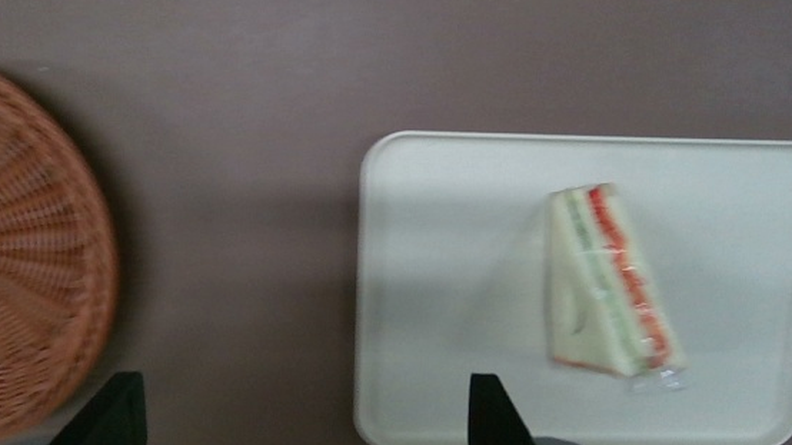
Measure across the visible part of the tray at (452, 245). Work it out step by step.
Actual size ≈ 25.9 cm
Edge pixels: (580, 138), (580, 442)
Apparent size = 442 − 138 = 304 px
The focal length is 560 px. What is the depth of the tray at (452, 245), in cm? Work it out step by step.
Depth = focal length × actual size / apparent size = 560 × 25.9 / 304 = 47.7 cm
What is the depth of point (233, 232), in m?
0.436
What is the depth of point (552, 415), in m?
0.467
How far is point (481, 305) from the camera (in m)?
0.450
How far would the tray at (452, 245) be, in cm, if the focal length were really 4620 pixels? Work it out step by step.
Depth = focal length × actual size / apparent size = 4620 × 25.9 / 304 = 393.6 cm
